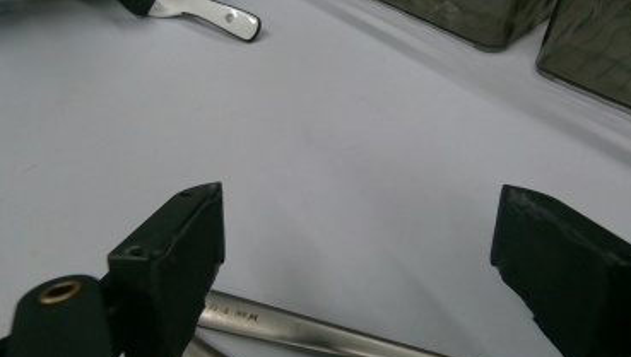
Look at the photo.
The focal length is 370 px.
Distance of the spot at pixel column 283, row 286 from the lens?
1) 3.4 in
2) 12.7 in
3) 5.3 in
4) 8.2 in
3) 5.3 in
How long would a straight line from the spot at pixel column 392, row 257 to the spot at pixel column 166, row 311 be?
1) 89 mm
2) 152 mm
1) 89 mm
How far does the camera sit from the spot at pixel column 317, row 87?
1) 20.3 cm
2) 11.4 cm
1) 20.3 cm
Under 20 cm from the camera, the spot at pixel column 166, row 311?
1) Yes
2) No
1) Yes
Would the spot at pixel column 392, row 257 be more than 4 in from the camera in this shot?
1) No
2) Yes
2) Yes
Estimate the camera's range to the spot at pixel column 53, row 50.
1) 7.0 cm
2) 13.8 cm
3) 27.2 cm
3) 27.2 cm
